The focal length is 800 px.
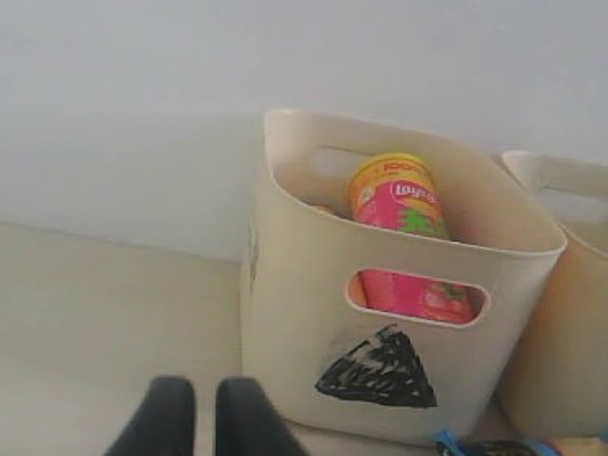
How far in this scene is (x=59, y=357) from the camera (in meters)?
0.492

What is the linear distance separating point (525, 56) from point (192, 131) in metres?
0.262

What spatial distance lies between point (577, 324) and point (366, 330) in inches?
4.95

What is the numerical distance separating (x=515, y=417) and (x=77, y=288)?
0.315 m

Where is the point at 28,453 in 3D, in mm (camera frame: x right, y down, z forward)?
(-142, 117, 403)

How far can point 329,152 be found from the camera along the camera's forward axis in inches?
26.13

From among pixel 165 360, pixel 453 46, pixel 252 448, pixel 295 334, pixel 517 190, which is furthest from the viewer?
pixel 453 46

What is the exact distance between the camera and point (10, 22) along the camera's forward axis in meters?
0.589

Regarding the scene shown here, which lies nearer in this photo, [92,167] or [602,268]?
[602,268]

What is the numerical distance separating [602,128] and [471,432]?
11.60 inches

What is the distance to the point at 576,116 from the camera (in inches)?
26.35

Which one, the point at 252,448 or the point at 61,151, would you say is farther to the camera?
the point at 61,151

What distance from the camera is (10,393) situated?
447 millimetres

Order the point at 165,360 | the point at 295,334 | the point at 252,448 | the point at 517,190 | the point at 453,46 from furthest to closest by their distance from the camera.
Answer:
1. the point at 453,46
2. the point at 517,190
3. the point at 165,360
4. the point at 295,334
5. the point at 252,448

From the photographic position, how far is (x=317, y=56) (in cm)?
62.4

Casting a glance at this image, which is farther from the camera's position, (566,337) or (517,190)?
(517,190)

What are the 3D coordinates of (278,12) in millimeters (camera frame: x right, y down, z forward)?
(-19, -161, 606)

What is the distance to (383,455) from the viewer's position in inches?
18.86

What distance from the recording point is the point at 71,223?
0.661 meters

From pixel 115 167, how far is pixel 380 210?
0.713 feet

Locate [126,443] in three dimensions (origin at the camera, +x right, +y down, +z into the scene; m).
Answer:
(-0.020, 0.025, 0.091)

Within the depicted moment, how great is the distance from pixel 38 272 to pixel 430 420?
1.002 feet

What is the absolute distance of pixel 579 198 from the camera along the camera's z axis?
27.52 inches
